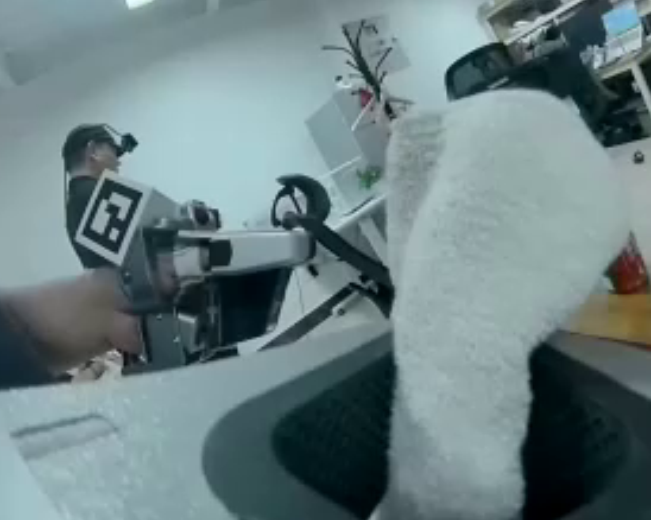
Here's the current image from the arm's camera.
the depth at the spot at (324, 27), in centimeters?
Estimated at 283.4 centimeters.
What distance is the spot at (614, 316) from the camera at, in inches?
The spot at (614, 316) sits about 12.8 inches away.
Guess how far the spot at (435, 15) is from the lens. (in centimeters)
About 302.8 centimeters from the camera.
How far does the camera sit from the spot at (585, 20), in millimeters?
Depth: 1994 millimeters.
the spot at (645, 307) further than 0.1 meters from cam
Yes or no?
yes
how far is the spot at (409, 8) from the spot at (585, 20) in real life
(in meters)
It's about 1.788 meters.
